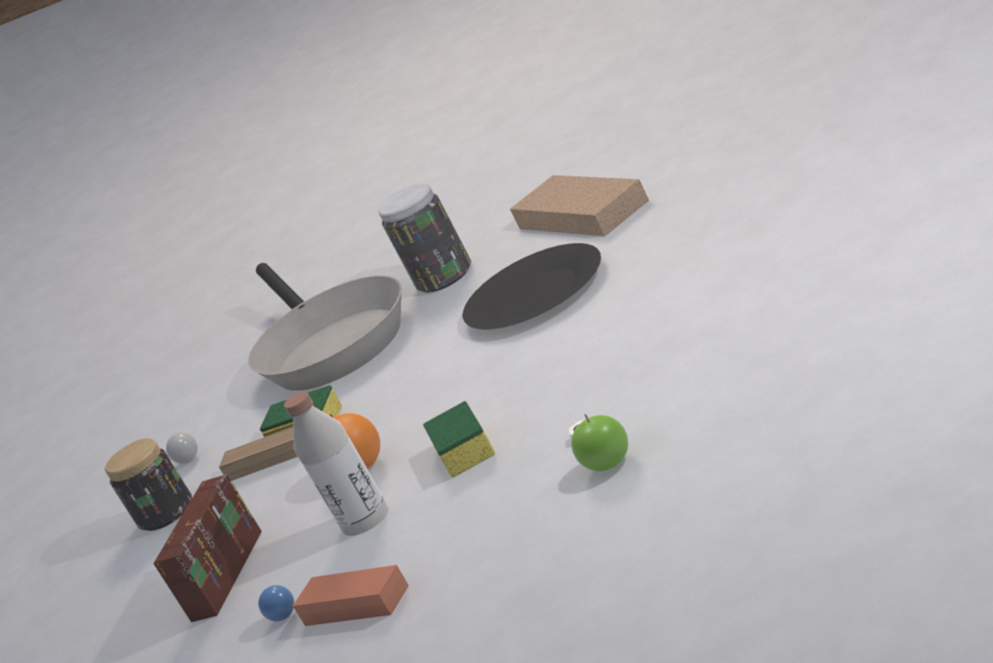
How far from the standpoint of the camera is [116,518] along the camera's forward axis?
257.6 centimetres

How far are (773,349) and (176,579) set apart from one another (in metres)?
0.72

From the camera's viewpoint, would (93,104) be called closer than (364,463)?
No

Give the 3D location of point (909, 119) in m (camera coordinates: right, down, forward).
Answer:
(0.539, -0.277, 2.538)

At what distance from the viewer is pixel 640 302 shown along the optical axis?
2.43 meters

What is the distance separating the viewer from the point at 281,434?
8.230 ft

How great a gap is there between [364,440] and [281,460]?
8.01 inches

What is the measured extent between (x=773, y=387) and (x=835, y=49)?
92.4 cm

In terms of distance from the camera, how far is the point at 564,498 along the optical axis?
2.10 m

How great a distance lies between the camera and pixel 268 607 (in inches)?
83.54

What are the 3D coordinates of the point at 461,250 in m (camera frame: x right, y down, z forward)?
(-0.050, -0.115, 2.751)

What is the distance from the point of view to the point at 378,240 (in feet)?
9.96

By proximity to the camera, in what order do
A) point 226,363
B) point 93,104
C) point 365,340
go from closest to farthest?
point 365,340 → point 226,363 → point 93,104

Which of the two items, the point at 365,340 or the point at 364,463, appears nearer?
the point at 364,463

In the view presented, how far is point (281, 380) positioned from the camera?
2.65 m

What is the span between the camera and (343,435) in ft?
7.24

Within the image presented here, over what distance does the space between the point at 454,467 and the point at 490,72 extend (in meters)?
1.42
